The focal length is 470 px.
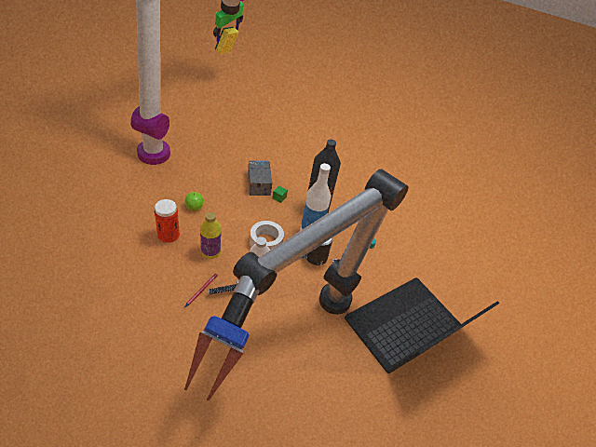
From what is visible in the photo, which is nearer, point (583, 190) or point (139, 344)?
point (139, 344)

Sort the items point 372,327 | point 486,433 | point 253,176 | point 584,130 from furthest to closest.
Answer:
point 584,130, point 253,176, point 372,327, point 486,433

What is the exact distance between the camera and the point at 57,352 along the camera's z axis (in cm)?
121.5

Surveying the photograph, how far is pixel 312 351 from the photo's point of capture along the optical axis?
4.299 feet

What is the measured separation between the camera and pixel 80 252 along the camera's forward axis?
143.6 cm

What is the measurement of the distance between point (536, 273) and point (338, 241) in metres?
0.698

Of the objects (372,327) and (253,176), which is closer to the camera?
(372,327)

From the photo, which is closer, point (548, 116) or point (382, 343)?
point (382, 343)

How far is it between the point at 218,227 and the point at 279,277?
0.815 ft

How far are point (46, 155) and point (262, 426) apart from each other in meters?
1.247

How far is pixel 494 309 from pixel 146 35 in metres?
1.389

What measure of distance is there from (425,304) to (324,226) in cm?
51.4

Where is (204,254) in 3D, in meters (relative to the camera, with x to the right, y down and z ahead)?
(-0.295, 0.098, 1.476)

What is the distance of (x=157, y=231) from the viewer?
147.6 cm

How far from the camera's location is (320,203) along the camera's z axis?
1.453m

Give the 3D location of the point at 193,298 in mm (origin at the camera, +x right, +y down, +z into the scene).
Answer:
(-305, 218, 1365)

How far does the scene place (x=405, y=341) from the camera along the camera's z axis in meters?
1.358

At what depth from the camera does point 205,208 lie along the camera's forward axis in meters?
1.631

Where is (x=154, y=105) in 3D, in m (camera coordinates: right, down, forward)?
(-0.492, -0.403, 1.604)

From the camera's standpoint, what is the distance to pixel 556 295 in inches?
61.63

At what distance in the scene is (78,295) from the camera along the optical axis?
1.335 m

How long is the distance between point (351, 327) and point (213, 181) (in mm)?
746

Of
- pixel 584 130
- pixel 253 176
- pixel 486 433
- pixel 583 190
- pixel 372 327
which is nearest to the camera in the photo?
pixel 486 433
